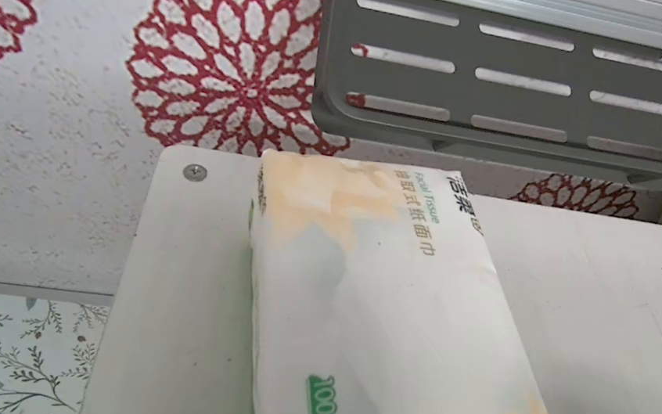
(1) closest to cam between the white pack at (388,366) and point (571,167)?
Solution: The white pack at (388,366).
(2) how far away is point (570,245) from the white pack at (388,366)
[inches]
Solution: 7.2 in.
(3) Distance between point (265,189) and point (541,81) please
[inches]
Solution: 9.9 in.
